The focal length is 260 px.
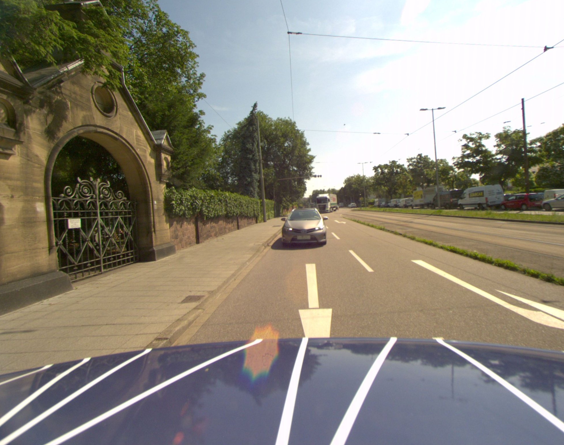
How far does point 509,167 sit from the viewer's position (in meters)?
25.8

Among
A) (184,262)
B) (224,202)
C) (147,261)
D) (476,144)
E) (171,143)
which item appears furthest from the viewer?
(476,144)

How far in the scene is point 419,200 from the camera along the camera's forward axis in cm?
4211

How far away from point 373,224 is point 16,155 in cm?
1856

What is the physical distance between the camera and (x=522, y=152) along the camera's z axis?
81.5 feet

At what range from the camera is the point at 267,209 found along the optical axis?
101ft

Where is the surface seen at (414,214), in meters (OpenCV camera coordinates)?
(13.88, -0.85, 26.11)

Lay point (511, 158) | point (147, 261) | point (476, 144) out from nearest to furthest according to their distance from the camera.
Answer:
point (147, 261)
point (511, 158)
point (476, 144)

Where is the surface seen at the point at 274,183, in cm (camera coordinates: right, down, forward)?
(-102, -561, 3730)

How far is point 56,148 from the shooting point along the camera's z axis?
8.62 meters

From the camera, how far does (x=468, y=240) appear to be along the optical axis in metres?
9.51

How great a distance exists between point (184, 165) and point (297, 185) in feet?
122

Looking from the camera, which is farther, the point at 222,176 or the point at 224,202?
the point at 222,176

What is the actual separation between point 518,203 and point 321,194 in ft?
114

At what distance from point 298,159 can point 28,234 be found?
39.4 meters

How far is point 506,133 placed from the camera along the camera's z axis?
2589 cm

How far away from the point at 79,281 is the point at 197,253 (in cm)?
396

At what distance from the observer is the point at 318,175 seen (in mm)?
37129

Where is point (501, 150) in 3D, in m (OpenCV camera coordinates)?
(24.64, -8.03, 26.77)

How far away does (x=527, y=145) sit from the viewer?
24.1 m

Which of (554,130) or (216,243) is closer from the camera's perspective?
(216,243)

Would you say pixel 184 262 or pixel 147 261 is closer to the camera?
pixel 147 261

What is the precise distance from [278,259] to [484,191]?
1105 inches
